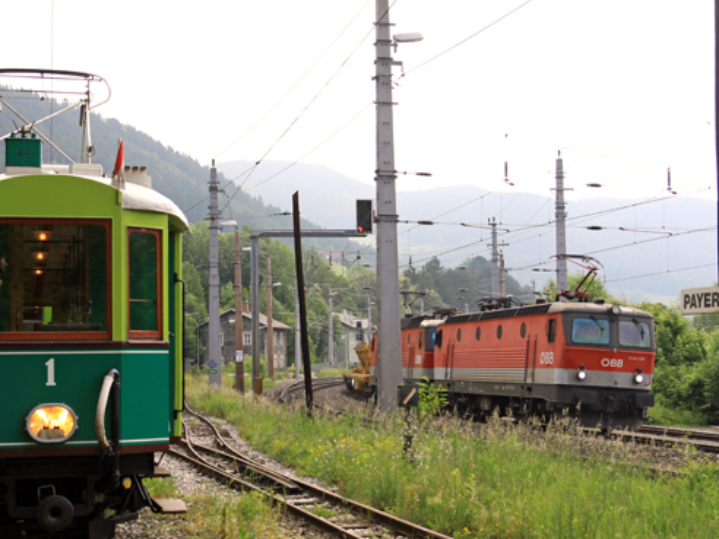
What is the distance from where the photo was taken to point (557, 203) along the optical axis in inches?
1070

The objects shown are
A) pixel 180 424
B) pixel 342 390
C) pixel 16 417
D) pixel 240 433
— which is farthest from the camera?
pixel 342 390

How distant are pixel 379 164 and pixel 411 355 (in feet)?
43.1

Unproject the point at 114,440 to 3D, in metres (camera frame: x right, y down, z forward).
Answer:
(-2.11, 1.47, 7.06)

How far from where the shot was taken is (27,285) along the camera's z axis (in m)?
7.15

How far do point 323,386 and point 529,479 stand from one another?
38990 mm

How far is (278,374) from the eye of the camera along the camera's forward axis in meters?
76.7

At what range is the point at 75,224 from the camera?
7.26 m

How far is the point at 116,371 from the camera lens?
7183 mm

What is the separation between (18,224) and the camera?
7137 millimetres

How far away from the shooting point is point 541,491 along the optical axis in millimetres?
9667

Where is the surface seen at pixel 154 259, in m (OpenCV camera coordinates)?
(-1.89, -0.09, 7.62)

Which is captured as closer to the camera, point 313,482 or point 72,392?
point 72,392

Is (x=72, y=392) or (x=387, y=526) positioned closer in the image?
(x=72, y=392)

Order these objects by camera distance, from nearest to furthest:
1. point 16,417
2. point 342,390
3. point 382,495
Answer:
1. point 16,417
2. point 382,495
3. point 342,390

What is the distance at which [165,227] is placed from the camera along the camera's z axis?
7.75m

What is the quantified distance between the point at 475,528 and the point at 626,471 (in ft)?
9.88

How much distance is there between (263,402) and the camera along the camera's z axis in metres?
26.2

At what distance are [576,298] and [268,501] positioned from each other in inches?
472

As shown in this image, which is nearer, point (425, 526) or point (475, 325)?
point (425, 526)

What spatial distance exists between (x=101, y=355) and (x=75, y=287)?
2.14 ft

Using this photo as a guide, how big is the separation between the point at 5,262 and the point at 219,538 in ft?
11.9

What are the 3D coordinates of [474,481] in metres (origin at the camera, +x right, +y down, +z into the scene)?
(1.39, 2.58, 10.06)
